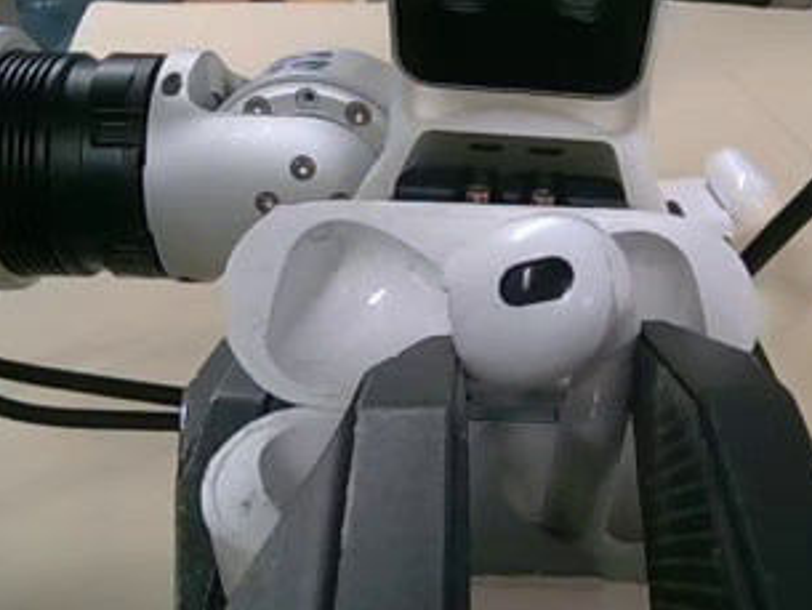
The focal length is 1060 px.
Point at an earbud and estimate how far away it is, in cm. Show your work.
Location: (541, 289)
Edge pixels: (452, 315), (630, 285)
Size in the image = √((630 − 452)² + (315 − 285)²) = 181 px
True size ≈ 1.6 cm
Depth = focal length × true size ÷ size in the image = 1060 × 1.6 ÷ 181 = 9.4 cm
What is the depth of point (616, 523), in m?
0.12
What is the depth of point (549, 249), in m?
0.10
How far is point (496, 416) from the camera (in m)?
0.10
